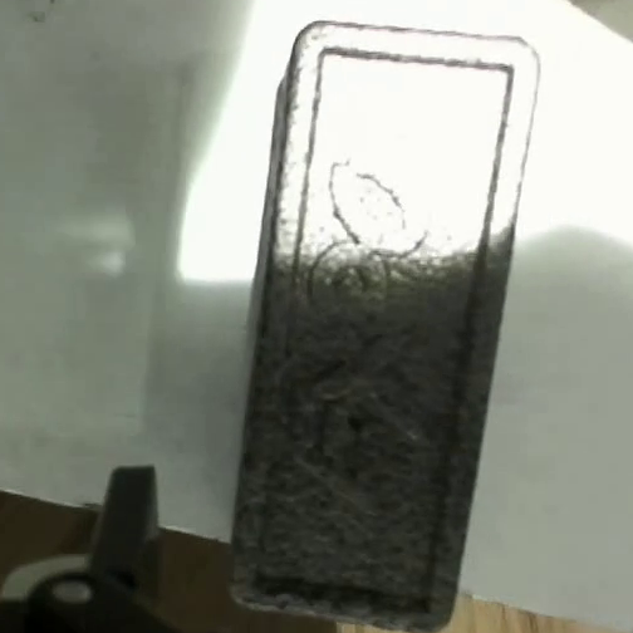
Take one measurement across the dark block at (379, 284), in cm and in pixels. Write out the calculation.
Real size ~ 13.0 cm
Edge pixels: (332, 619), (416, 29)
Size in the image = sqrt((416 - 332)**2 + (619 - 29)**2) = 596 px
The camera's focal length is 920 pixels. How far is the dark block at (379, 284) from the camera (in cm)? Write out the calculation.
Depth = focal length * real size / size in the image = 920 * 13.0 / 596 = 20.1 cm
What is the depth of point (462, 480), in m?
0.203
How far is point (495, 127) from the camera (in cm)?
19.6
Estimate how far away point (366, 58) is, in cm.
19.9
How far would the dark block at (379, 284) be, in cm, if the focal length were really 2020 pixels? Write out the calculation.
Depth = focal length * real size / size in the image = 2020 * 13.0 / 596 = 44.1 cm
